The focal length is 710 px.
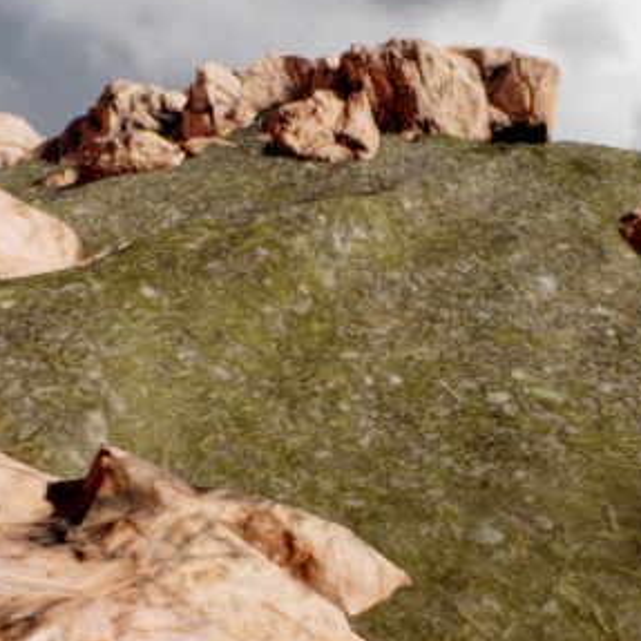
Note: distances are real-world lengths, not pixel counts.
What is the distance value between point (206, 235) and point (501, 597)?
34654mm

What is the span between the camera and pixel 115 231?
66011mm

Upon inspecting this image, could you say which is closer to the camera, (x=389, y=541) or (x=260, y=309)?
(x=389, y=541)

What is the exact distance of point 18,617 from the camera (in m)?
11.7

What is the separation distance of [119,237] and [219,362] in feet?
103

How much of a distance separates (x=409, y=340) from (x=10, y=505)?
2614 cm

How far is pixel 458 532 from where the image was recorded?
25496 mm

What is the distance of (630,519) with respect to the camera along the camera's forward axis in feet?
84.3

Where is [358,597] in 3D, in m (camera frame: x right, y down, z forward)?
(1.18, 8.67, 21.21)

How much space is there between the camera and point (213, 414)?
33.2 metres

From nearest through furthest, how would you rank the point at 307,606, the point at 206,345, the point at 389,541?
the point at 307,606, the point at 389,541, the point at 206,345

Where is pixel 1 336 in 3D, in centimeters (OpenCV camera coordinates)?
(-1508, 98, 3485)

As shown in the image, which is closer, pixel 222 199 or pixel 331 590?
pixel 331 590

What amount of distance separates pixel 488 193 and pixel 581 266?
59.4 ft

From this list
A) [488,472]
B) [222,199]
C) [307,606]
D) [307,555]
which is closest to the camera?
[307,606]

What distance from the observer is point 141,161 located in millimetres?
78752

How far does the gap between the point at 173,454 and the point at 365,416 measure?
10.2 metres

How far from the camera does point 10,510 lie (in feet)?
76.7

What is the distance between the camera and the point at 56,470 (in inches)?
1056

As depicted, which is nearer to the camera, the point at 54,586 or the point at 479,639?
the point at 54,586

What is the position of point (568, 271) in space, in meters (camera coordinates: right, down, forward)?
(18.98, -3.45, 55.05)

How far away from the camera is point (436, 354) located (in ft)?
139

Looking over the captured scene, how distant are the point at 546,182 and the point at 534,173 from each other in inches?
86.0
